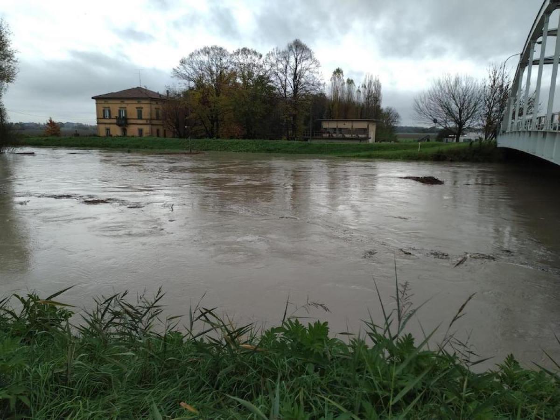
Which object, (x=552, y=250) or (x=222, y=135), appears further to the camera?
(x=222, y=135)

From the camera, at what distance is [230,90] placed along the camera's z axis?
57906 mm

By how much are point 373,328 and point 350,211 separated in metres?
8.33

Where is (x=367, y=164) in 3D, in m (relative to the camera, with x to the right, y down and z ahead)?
(6.59, -3.46, 31.09)

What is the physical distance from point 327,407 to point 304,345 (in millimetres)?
456

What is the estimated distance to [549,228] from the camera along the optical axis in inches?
379

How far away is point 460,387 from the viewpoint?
231 cm

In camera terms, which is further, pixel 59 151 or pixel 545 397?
pixel 59 151

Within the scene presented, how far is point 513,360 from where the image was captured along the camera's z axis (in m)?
2.66

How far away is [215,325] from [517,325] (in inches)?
140

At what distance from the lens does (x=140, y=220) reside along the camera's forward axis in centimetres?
941

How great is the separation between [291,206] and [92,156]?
3032cm

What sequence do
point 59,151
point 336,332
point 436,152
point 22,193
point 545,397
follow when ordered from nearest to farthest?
1. point 545,397
2. point 336,332
3. point 22,193
4. point 436,152
5. point 59,151

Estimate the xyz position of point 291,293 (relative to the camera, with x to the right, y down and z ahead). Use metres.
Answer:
(0.15, 1.07, 5.33)

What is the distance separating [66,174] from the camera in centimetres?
2006

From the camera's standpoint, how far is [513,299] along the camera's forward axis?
5.28 metres

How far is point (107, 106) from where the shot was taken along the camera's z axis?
3000 inches

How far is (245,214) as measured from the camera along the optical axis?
410 inches

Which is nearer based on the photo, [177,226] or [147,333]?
[147,333]

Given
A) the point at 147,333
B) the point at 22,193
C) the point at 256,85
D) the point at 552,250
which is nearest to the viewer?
the point at 147,333

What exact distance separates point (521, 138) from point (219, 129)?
48.8 meters

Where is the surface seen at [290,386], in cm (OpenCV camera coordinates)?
(6, 99, 232)

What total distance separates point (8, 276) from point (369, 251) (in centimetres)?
556
